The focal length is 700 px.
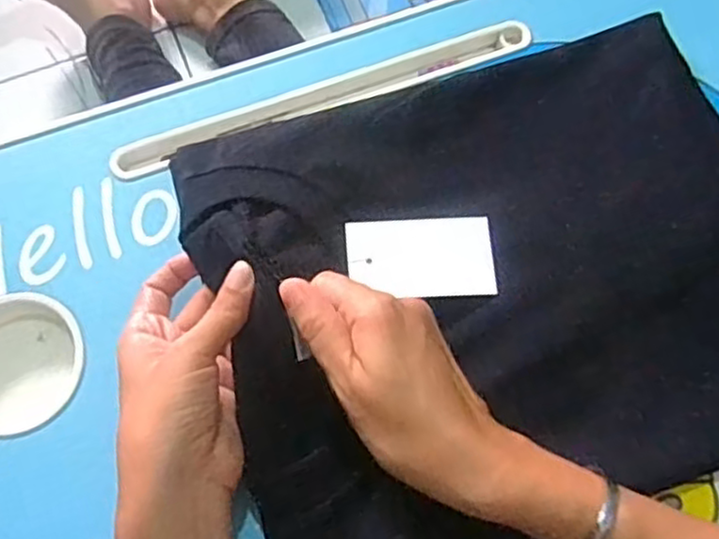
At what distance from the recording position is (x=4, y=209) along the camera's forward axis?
42.2 centimetres

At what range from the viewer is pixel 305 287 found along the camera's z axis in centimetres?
33.5

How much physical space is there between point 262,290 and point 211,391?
58 millimetres

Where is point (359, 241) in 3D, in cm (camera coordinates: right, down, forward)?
(0.0, -1.6, 38.9)

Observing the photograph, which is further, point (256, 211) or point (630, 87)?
point (630, 87)

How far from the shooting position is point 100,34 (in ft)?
2.237

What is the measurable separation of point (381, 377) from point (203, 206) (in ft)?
0.456

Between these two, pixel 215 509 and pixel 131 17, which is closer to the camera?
pixel 215 509

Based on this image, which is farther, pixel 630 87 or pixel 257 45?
pixel 257 45

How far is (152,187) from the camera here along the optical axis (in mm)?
428

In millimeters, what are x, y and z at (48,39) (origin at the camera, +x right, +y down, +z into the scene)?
(-343, -254, 757)

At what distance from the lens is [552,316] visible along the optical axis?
1.306 feet

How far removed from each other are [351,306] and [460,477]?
0.291 feet

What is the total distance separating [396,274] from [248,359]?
0.093 metres

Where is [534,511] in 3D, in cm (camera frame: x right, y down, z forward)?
(7.1, 9.9, 29.4)

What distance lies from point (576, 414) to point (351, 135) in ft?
0.658

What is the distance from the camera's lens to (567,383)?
1.290 ft

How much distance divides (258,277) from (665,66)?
11.33 inches

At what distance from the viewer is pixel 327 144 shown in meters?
0.399

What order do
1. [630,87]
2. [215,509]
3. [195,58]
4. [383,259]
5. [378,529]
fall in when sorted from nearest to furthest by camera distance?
1. [215,509]
2. [378,529]
3. [383,259]
4. [630,87]
5. [195,58]

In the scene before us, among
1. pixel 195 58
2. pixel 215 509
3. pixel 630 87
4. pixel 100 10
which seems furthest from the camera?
pixel 195 58

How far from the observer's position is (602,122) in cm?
42.0

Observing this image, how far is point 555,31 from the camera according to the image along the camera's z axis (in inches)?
18.41
